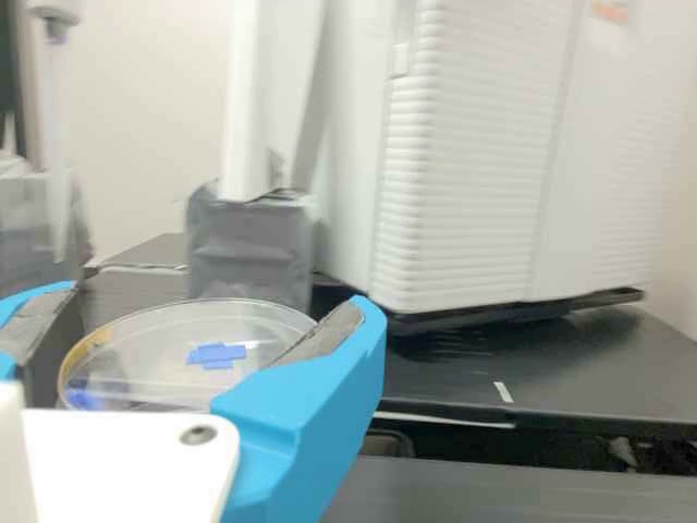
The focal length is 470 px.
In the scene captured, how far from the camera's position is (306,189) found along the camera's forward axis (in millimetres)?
449

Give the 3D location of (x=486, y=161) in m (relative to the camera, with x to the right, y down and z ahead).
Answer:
(0.093, -0.070, 0.334)

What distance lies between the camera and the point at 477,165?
1.087 feet

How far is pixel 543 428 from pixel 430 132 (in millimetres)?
198

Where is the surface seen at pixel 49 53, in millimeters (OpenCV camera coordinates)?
(-217, -149, 344)

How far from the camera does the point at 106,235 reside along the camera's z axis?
3.231 ft

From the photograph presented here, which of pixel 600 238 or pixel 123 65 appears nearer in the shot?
pixel 600 238

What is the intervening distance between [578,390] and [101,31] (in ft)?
3.330

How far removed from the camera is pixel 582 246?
407mm

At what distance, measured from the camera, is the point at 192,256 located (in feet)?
1.141

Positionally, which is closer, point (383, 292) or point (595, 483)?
point (595, 483)

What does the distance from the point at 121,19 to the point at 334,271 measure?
80.7cm

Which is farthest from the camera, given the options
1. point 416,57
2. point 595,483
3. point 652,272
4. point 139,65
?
point 139,65

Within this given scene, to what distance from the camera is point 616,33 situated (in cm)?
35.9

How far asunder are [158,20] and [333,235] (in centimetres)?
74.9

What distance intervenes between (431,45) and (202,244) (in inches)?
8.14

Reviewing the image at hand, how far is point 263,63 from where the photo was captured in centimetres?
33.5

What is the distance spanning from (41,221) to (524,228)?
392 mm

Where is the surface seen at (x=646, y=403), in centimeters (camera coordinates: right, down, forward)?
(18.7, 9.1, 30.6)

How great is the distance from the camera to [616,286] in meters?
0.448

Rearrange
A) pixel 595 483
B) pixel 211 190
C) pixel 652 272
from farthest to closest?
pixel 652 272 > pixel 211 190 > pixel 595 483

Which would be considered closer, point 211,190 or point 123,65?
point 211,190

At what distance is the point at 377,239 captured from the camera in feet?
1.155
